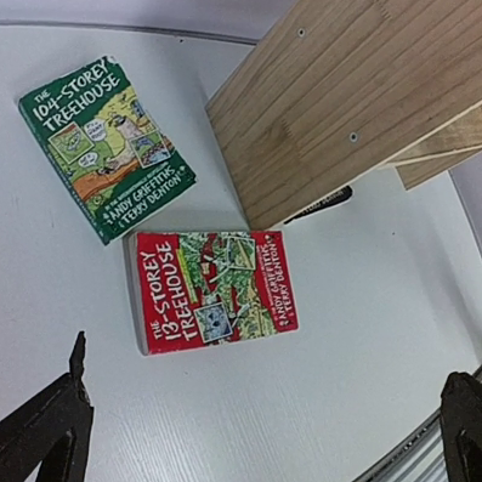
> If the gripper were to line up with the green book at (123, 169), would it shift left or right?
left
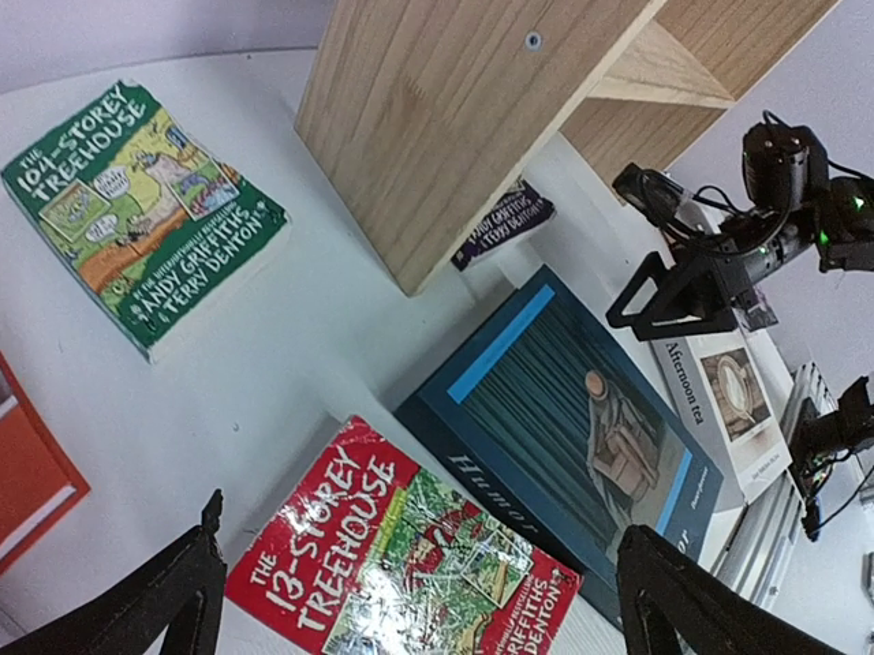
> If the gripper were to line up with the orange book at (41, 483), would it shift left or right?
left
